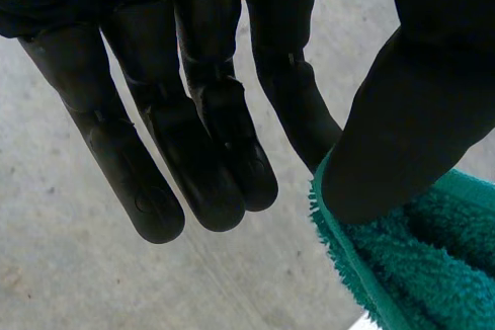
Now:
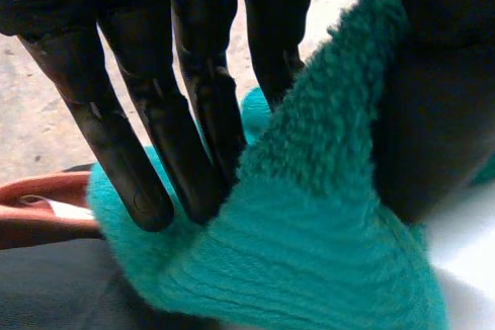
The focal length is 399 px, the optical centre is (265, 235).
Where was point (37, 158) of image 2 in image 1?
out of view
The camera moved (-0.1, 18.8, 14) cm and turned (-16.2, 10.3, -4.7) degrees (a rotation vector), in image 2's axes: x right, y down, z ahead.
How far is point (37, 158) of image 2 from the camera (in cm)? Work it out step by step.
In image 1: out of view, so can't triangulate
Depth by eye ≈ 48.7 cm
